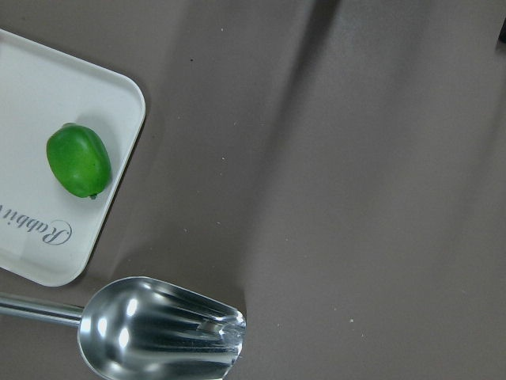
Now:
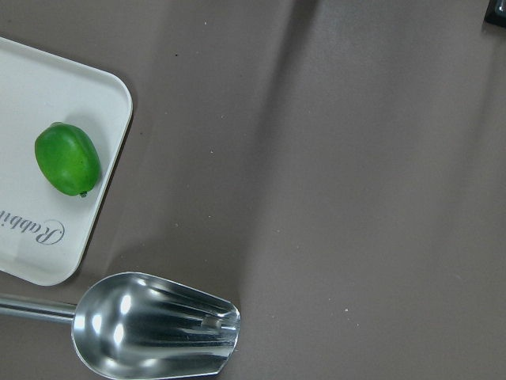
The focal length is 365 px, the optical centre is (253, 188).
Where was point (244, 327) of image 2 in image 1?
[249, 334]
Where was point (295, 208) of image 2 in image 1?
[304, 218]
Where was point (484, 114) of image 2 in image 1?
[494, 132]
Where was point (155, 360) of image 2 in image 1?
[159, 365]
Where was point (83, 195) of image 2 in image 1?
[93, 197]
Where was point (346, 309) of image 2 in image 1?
[351, 320]
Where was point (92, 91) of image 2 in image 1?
[105, 92]
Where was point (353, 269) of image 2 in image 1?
[360, 280]
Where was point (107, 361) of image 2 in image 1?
[112, 365]
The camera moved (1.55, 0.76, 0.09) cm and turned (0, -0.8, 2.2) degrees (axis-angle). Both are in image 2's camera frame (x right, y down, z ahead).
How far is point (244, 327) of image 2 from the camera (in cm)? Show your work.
In image 1: (249, 334)
Lens distortion: small
Corrected for the turn = (249, 334) rotated by (0, 0.8, -2.2) degrees = (260, 334)
Parallax in x = 260 - 244 = 16 px
Pixels from centre = 260 - 253 = 7 px
Depth = (focal length · move right - pixels from centre · move ahead) / parallax = (365 · 1.55 - 7 · 0.09) / 16 = (565.75 - 0.63) / 16 = 565.12 / 16 = 35.3 cm
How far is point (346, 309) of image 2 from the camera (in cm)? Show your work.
In image 1: (351, 320)
Lens distortion: small
Corrected for the turn = (351, 320) rotated by (0, 0.8, -2.2) degrees = (362, 317)
Parallax in x = 362 - 346 = 16 px
Pixels from centre = 362 - 253 = 109 px
Depth = (focal length · move right - pixels from centre · move ahead) / parallax = (365 · 1.55 - 109 · 0.09) / 16 = (565.75 - 9.81) / 16 = 555.94 / 16 = 34.7 cm
